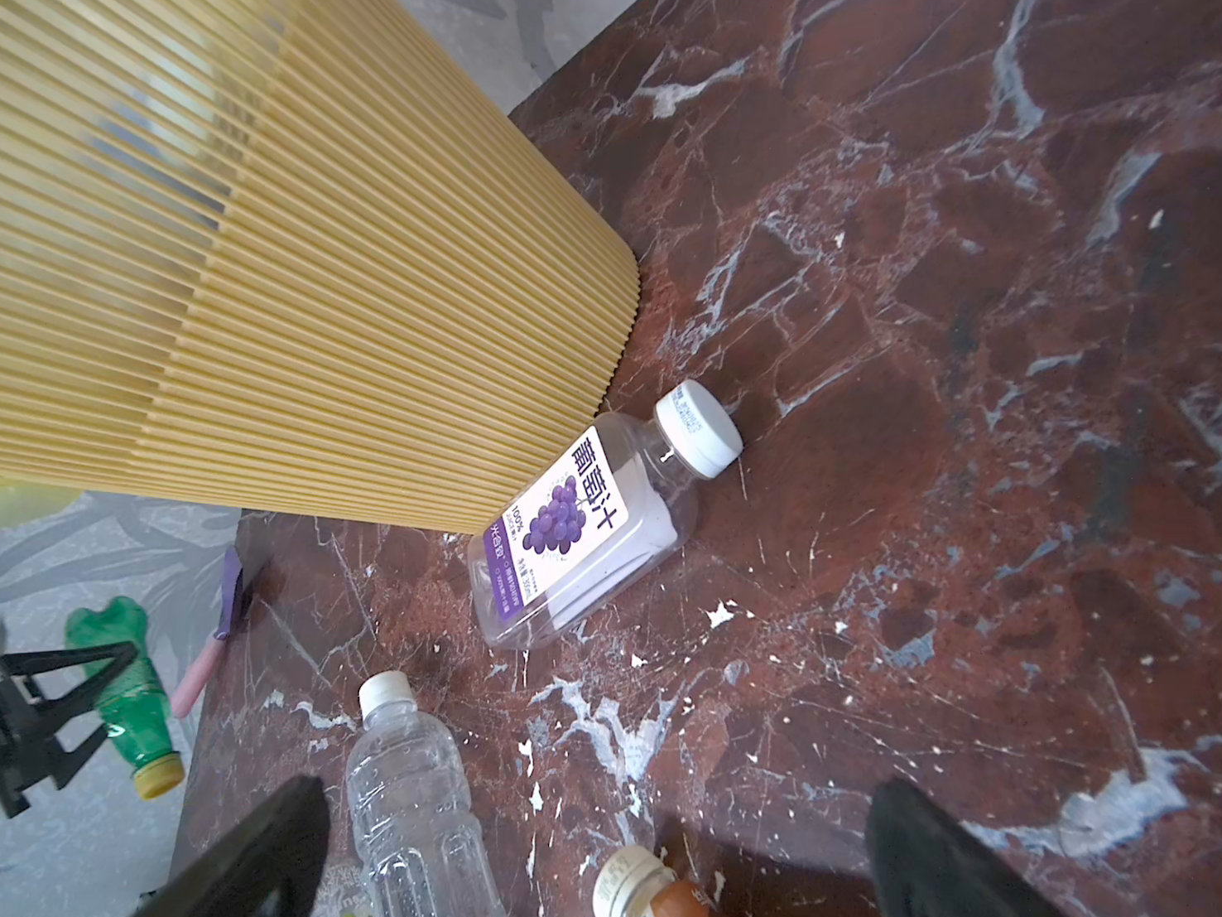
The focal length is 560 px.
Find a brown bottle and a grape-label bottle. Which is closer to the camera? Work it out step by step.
Brown bottle: pixel (650, 911), depth ≈ 20.8 cm
Grape-label bottle: pixel (601, 518), depth ≈ 25.4 cm
Comparison: 20.8 < 25.4
Closer to the camera: brown bottle
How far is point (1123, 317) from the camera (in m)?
0.18
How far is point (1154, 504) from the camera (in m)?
0.17
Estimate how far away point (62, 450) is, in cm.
18.7
